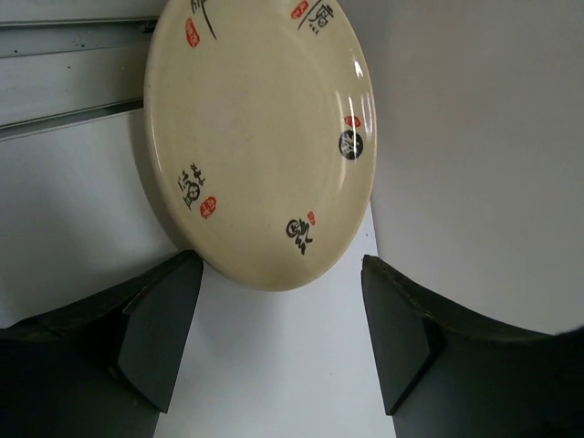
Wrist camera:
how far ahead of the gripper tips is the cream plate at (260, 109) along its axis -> 2.6 in.
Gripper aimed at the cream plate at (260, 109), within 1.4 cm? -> No.
